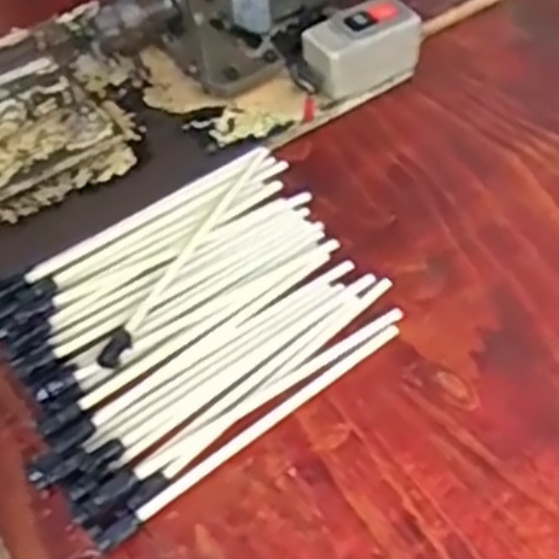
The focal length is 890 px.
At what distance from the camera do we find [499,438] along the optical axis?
0.47 metres

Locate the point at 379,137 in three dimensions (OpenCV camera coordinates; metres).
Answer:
(0.073, -0.104, 0.641)

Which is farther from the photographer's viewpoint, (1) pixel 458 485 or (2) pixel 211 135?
(2) pixel 211 135

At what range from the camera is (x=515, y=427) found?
0.48 metres

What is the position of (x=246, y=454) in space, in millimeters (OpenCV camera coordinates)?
(-17, 93, 479)

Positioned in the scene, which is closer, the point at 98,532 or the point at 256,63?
the point at 98,532

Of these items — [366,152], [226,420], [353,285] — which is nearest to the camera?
[226,420]

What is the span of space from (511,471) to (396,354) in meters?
0.09

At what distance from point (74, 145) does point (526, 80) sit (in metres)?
0.34

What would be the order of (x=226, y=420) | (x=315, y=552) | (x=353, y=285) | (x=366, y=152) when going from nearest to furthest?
(x=315, y=552) < (x=226, y=420) < (x=353, y=285) < (x=366, y=152)

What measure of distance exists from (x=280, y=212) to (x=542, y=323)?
184 mm

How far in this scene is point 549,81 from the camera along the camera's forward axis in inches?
26.06

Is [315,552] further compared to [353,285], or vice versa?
[353,285]

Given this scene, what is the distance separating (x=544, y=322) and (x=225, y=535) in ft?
0.72

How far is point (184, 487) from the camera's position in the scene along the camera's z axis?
468 millimetres

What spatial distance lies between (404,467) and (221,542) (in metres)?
0.10

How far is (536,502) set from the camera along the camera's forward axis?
1.464 feet

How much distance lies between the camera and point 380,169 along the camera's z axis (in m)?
0.62

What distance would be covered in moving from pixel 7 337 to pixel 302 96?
0.28m

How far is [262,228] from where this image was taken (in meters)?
0.58

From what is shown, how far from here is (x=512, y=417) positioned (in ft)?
1.58

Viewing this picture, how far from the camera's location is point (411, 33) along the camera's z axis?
0.65 metres

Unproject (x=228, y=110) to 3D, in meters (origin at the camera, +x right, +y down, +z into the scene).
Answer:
(-0.038, -0.126, 0.656)
